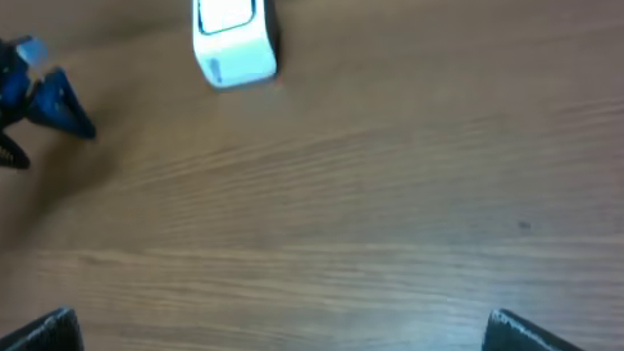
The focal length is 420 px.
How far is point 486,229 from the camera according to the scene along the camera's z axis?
0.318 metres

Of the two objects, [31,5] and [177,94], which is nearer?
[177,94]

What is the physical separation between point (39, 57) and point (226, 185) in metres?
0.254

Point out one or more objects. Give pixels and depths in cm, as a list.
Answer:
- white scanner [235, 23]: 45.6 cm

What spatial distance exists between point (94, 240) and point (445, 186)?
355 millimetres

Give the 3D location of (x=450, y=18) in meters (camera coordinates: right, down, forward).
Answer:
(0.148, -0.169, 0.459)

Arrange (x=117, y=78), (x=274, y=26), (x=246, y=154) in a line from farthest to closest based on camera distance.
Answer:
(x=117, y=78) > (x=274, y=26) > (x=246, y=154)

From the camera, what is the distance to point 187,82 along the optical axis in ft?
1.756

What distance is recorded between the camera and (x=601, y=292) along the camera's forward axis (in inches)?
10.85

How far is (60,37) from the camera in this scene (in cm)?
67.8

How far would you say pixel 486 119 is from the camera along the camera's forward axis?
1.223 ft

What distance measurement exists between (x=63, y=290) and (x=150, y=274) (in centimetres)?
10.3

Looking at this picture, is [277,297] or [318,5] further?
[318,5]

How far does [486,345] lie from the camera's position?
9.7 centimetres

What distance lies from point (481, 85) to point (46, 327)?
39.6 centimetres

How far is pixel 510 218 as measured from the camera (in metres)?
0.318

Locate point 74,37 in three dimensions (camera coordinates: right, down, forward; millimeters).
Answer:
(-402, -234, 674)

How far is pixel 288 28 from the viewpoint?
1.760 ft
